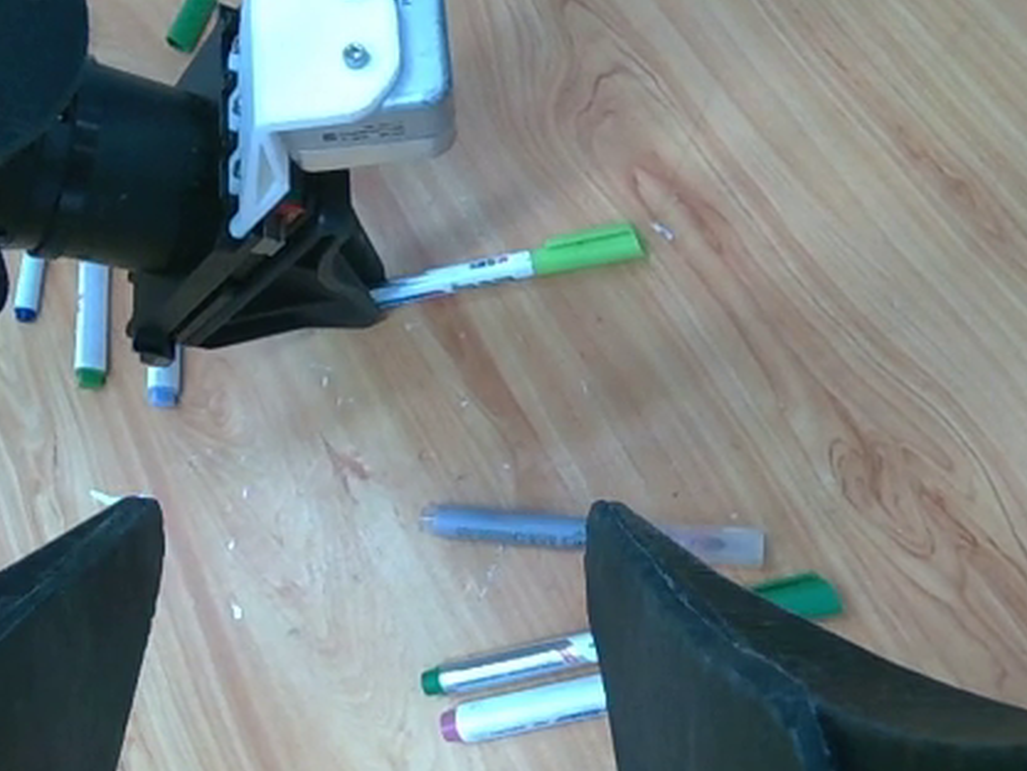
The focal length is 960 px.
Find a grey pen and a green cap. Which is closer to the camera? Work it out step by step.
Grey pen: pixel (717, 543), depth ~ 32.3 cm
Green cap: pixel (607, 245), depth ~ 35.6 cm
Comparison: 32.3 < 35.6
Closer: grey pen
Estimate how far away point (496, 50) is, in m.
0.40
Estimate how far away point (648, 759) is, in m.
0.11
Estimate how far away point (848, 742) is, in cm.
6.2
